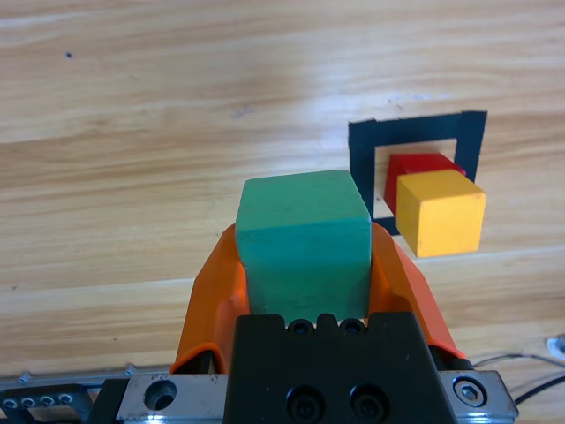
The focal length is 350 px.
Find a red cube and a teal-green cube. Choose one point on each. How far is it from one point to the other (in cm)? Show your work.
Red cube: at (401, 163), depth ≈ 25.1 cm
Teal-green cube: at (303, 224), depth ≈ 10.4 cm
Difference across the image ≈ 8.9 cm
Depth difference = 25.1 - 10.4 = 14.7 cm
Distance = sqrt(difference across the image^2 + depth difference^2) = sqrt(8.9^2 + 14.7^2) = 17.2 cm
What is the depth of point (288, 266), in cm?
11.1
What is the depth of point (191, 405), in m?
0.071
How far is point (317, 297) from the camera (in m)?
0.116
